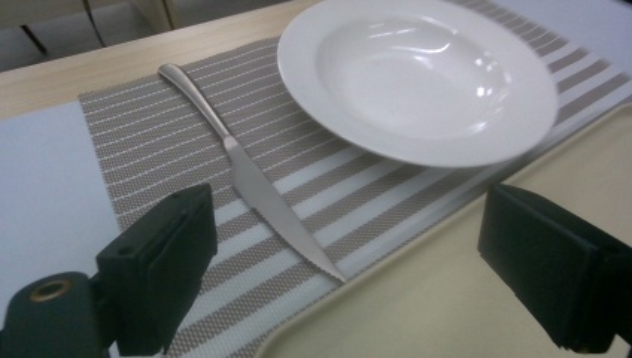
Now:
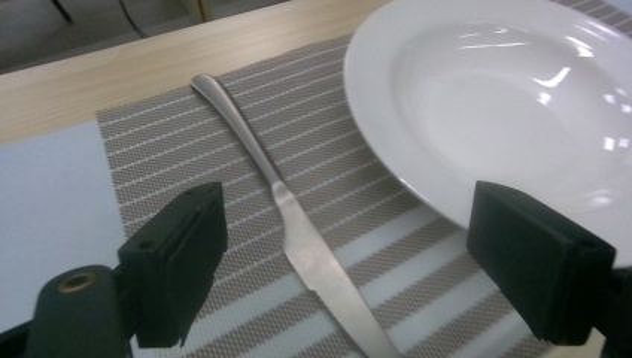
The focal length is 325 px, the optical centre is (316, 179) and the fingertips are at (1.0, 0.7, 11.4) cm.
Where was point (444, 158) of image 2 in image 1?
[363, 113]
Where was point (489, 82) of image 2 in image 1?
[393, 60]
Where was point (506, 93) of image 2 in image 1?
[406, 66]
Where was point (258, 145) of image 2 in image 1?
[214, 113]
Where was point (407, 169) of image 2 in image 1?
[335, 123]
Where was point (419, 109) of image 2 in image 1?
[342, 82]
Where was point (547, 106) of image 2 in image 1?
[438, 72]
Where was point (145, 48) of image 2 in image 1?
[119, 50]
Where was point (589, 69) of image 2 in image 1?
[463, 42]
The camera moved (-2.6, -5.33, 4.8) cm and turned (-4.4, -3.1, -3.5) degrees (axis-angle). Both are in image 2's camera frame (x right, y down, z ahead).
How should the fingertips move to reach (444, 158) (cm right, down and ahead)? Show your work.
In image 1: (363, 113)
Lens distortion: small
With the camera's turn undone = (363, 113) rotated by (4.4, 3.1, 3.5) degrees = (387, 89)
Disparity in y = 89 - 158 = -69 px
Pixels from centre = 89 - 179 = -90 px
Depth = (focal length * move down - pixels from centre * move ahead) / disparity = (325 * (-5.33) - (-90) * 4.8) / (-69) = (-1732.25 - (-432)) / (-69) = -1300.25 / (-69) = 18.8 cm
Right of the camera = (x - centre x) * depth / focal length = (444 - 316) * 18.8 / 325 = 7.4 cm
Down from the camera = (y - centre y) * depth / focal length = (158 - 179) * 18.8 / 325 = -1.2 cm
From the fingertips = (right, down, depth) - fingertips = (7.4, -1.2, 18.8) - (1.0, 0.7, 11.4) = (6.4, -1.9, 7.4) cm
Between the fingers? no
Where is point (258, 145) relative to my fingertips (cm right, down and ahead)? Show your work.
In image 1: (214, 113)
Lens distortion: small
With the camera's turn undone = (214, 113) rotated by (4.4, 3.1, 3.5) degrees = (236, 82)
Disparity in y = 82 - 145 = -63 px
Pixels from centre = 82 - 179 = -97 px
Depth = (focal length * move down - pixels from centre * move ahead) / disparity = (325 * (-5.33) - (-97) * 4.8) / (-63) = (-1732.25 - (-465.6)) / (-63) = -1266.65 / (-63) = 20.1 cm
Right of the camera = (x - centre x) * depth / focal length = (258 - 316) * 20.1 / 325 = -3.6 cm
Down from the camera = (y - centre y) * depth / focal length = (145 - 179) * 20.1 / 325 = -2.1 cm
From the fingertips = (right, down, depth) - fingertips = (-3.6, -2.1, 20.1) - (1.0, 0.7, 11.4) = (-4.6, -2.8, 8.7) cm
Between the fingers? no
